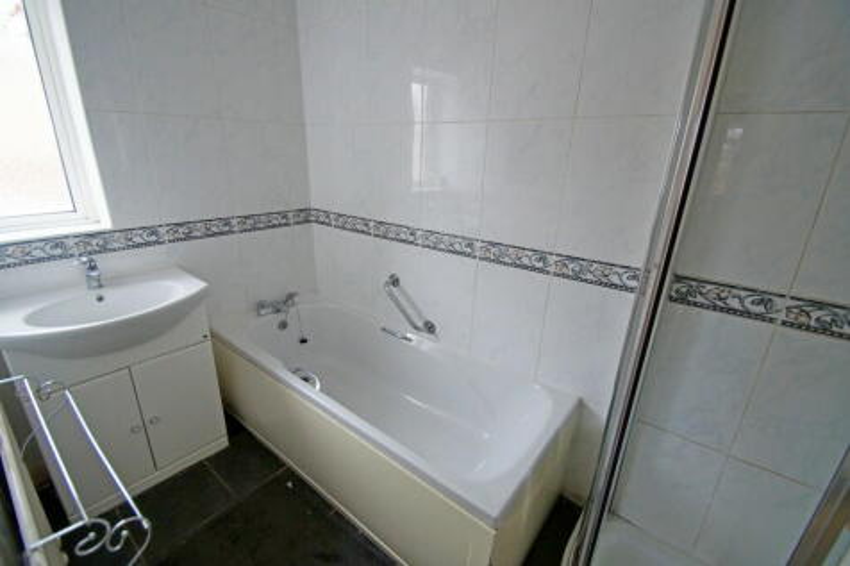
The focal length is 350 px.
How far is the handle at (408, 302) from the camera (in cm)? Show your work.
Edges: (387, 276), (434, 336)
Physical size: about 38.3 cm
Apparent size = sqrt((434 - 387)^2 + (336 - 276)^2) = 76 px
Distance from the camera = focal length * physical size / apparent size = 350 * 38.3 / 76 = 176.4 cm
